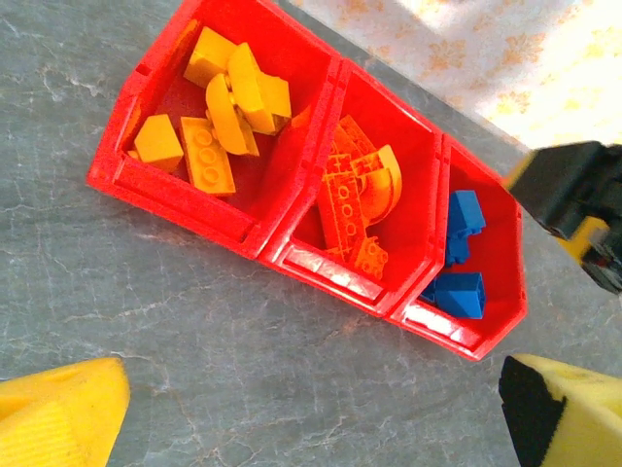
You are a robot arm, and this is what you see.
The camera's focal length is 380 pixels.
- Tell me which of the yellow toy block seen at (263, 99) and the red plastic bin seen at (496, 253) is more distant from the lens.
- the red plastic bin
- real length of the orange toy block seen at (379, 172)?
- about 5.4 centimeters
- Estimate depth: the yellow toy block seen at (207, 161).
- about 29.2 centimeters
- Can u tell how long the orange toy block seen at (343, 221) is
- about 6.7 centimeters
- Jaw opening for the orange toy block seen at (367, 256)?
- about 3.0 centimeters
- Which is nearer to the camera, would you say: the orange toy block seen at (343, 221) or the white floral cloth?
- the orange toy block
